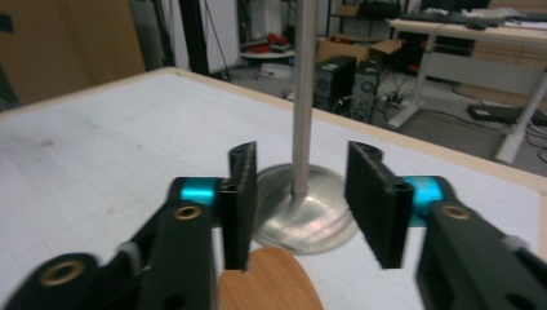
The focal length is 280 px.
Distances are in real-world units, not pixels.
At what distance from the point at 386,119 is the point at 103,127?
1.754 meters

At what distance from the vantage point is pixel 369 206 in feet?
0.277

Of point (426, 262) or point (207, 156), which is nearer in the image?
point (426, 262)

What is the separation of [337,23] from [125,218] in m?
3.255

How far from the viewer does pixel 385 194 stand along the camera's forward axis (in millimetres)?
73

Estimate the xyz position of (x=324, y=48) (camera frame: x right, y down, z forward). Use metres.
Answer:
(0.469, -0.971, 2.568)

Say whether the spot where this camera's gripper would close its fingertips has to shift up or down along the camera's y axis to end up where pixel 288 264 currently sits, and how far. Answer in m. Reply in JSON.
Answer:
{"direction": "down", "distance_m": 0.092}

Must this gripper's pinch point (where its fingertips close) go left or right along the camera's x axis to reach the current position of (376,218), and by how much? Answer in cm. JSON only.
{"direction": "right", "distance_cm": 2.1}

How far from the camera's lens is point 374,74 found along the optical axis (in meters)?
1.679

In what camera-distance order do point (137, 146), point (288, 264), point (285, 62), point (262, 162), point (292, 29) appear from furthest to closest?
point (292, 29), point (285, 62), point (137, 146), point (262, 162), point (288, 264)

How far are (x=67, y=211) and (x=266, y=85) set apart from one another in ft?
7.767

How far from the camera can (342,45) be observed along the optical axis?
244.8cm

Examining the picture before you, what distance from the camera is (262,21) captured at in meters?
3.076

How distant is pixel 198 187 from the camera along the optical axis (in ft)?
0.270

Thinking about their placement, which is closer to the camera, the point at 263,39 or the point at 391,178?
the point at 391,178

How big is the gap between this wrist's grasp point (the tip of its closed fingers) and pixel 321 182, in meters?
0.242

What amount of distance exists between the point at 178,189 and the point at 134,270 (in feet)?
0.084

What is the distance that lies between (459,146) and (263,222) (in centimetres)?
171.2

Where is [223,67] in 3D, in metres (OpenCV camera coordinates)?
(-0.489, -0.856, 2.773)

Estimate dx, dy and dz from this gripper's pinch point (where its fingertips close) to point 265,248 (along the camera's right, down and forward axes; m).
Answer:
(-0.017, 0.082, 0.152)

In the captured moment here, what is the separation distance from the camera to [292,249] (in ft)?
0.887

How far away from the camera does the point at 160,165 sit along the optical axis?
0.396 metres

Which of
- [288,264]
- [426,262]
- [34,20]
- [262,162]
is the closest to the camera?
[426,262]

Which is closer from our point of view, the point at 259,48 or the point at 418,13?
the point at 418,13

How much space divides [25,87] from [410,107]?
7.709 feet

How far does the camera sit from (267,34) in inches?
123.55

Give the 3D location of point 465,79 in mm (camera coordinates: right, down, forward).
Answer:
(1143, -447, 1658)
